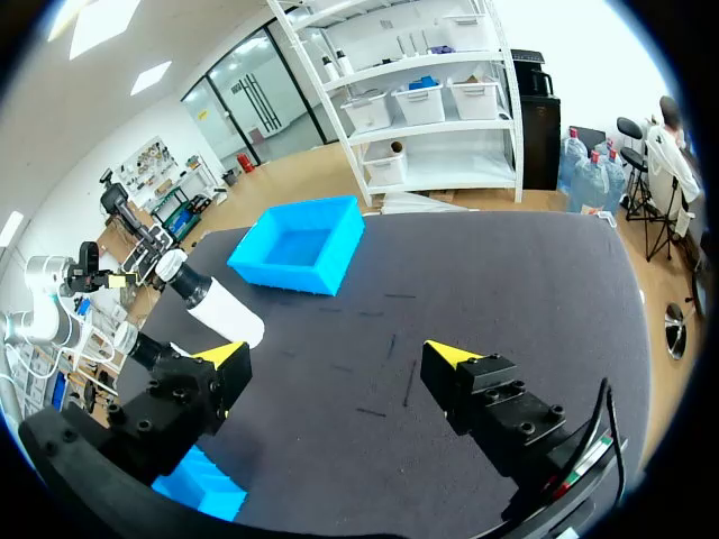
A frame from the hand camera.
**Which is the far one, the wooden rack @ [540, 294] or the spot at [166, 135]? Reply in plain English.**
I don't see any wooden rack in this image.

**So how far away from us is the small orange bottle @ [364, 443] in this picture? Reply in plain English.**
I can't find the small orange bottle in this picture.

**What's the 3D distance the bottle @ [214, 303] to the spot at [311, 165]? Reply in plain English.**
Roughly 3.07m in a straight line.

